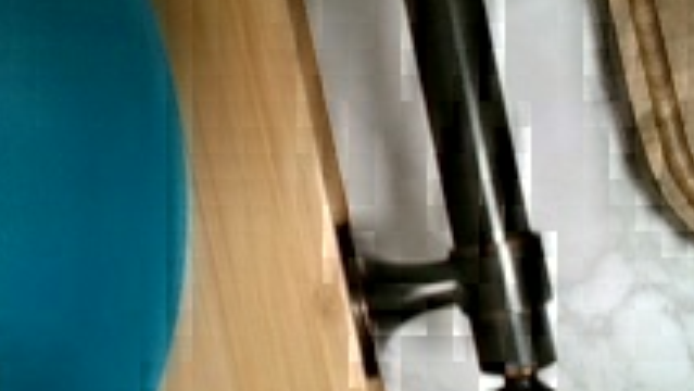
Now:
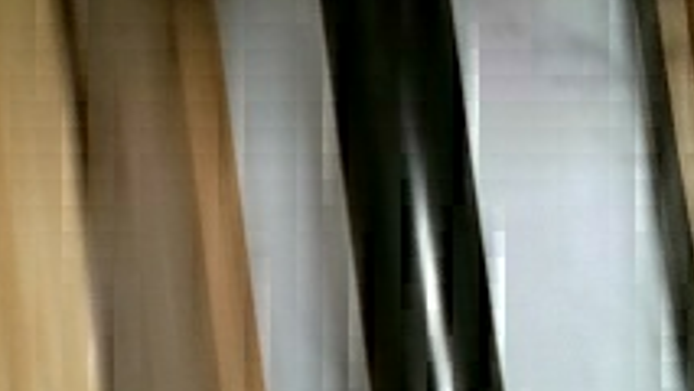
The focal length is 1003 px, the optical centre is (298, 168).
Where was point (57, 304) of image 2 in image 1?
[274, 6]
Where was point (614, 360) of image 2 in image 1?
[569, 111]
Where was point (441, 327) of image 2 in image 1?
[464, 41]
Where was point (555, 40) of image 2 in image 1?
out of view
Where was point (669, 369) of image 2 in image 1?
[606, 114]
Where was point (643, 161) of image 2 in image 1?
out of view
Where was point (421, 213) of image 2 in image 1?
out of view
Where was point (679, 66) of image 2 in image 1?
out of view
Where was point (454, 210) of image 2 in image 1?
out of view
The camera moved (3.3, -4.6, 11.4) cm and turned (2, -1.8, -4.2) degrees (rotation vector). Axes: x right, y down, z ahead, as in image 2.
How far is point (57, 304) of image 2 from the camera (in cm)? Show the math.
In image 1: (274, 6)
Lens distortion: small
Corrected for the turn = (274, 6) rotated by (-2, 1.8, 4.2) degrees = (316, 42)
Shift in y = 42 - 304 = -262 px
Pixels from centre = 42 - 168 = -126 px
Depth = (focal length * move down - pixels from centre * move ahead) / shift = (1003 * (-4.6) - (-126) * 11.4) / (-262) = (-4613.8 - (-1436.4)) / (-262) = -3177.4 / (-262) = 12.1 cm
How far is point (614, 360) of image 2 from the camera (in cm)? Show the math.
In image 1: (569, 111)
Lens distortion: small
Corrected for the turn = (569, 111) rotated by (-2, 1.8, 4.2) degrees = (605, 167)
Shift in y = 167 - 360 = -193 px
Pixels from centre = 167 - 168 = -1 px
Depth = (focal length * move down - pixels from centre * move ahead) / shift = (1003 * (-4.6) - (-1) * 11.4) / (-193) = (-4613.8 - (-11.4)) / (-193) = -4602.4 / (-193) = 23.8 cm
